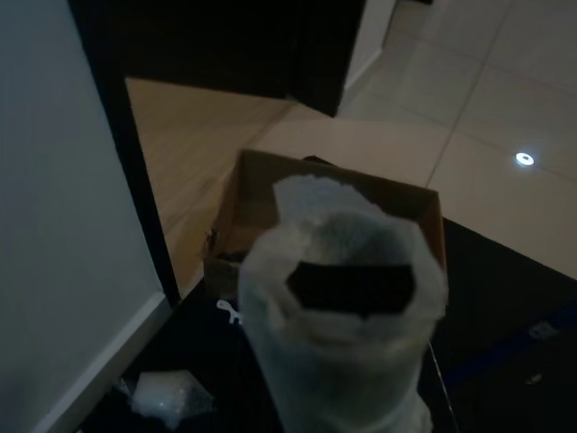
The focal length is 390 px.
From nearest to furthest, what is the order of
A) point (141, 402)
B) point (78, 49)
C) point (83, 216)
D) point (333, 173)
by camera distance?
point (78, 49)
point (83, 216)
point (141, 402)
point (333, 173)

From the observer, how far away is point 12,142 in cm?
30.2

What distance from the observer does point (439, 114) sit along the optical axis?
1.152 meters

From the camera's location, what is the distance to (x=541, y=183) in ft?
3.347

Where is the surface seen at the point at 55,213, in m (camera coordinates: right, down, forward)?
(-0.218, -0.003, 0.372)

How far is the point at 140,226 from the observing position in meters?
0.504

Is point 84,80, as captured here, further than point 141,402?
No

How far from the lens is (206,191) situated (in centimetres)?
91.4

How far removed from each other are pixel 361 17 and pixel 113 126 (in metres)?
0.746

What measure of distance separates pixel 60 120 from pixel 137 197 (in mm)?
147

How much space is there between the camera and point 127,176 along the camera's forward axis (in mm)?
432

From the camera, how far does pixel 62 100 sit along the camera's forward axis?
1.055 feet

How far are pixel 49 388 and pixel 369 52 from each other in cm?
108.1

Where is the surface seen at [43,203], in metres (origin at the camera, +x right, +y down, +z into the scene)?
(-0.219, -0.012, 0.355)

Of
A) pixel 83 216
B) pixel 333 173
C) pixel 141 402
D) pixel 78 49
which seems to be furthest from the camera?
pixel 333 173

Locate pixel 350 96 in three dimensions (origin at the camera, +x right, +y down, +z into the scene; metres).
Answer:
(0.181, -0.352, 1.141)

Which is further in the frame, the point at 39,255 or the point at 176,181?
the point at 176,181

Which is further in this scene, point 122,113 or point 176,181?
point 176,181

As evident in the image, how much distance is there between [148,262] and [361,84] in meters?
0.882

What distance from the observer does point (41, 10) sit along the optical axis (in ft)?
0.885

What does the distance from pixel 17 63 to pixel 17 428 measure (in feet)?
1.408

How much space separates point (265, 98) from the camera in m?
1.135

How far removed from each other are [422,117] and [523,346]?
3.026 feet
